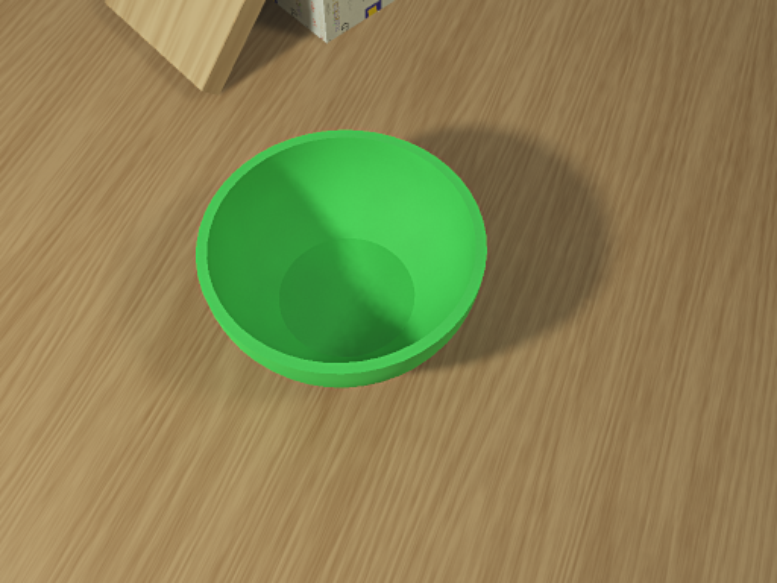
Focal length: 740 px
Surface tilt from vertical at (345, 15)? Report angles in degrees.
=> 0 degrees.
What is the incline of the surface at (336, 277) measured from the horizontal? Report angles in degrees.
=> 0 degrees.
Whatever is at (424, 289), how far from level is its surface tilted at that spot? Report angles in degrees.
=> 40 degrees.
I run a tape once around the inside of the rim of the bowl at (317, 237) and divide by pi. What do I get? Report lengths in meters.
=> 0.092m.
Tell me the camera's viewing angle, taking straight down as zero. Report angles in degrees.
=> 30 degrees.
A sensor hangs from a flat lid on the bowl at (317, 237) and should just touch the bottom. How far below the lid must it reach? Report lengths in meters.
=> 0.038m.
